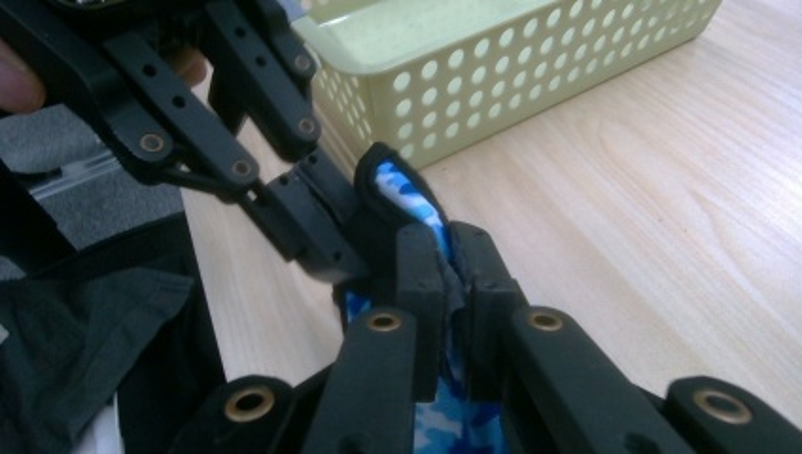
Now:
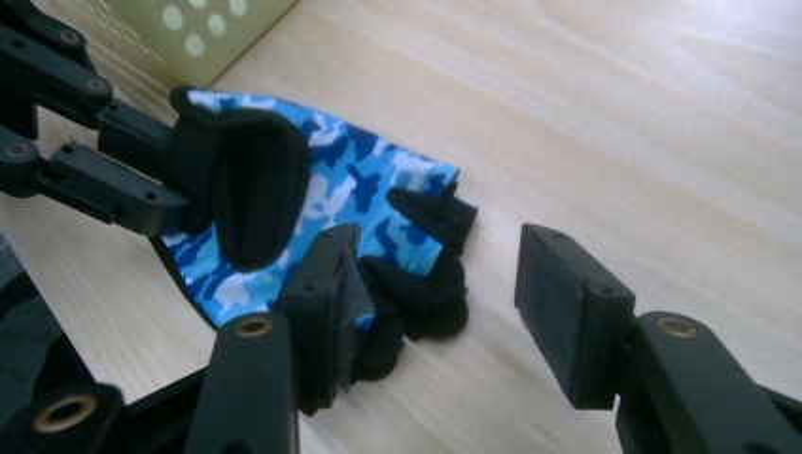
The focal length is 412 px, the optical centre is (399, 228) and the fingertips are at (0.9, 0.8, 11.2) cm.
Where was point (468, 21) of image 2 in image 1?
[643, 220]
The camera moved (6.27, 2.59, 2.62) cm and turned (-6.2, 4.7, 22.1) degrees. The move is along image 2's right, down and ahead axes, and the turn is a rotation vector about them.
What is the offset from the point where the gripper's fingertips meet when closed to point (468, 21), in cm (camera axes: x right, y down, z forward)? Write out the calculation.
Match in image 1: (643, 220)
Lens distortion: small
Corrected for the turn = (643, 220) rotated by (6.2, -4.7, -22.1) degrees = (576, 94)
Disparity in x = 576 - 468 = 108 px
Pixels from centre = 576 - 399 = 177 px
Depth = (focal length · move right - pixels from centre · move ahead) / disparity = (412 · 6.27 - 177 · 2.62) / 108 = (2583.24 - 463.74) / 108 = 2119.5 / 108 = 19.6 cm
Right of the camera = (x - centre x) · depth / focal length = (468 - 399) · 19.6 / 412 = 3.3 cm
Down from the camera = (y - centre y) · depth / focal length = (21 - 228) · 19.6 / 412 = -9.8 cm
From the fingertips = (right, down, depth) - fingertips = (3.3, -9.8, 19.6) - (0.9, 0.8, 11.2) = (2.4, -10.6, 8.4) cm
Between the fingers? no
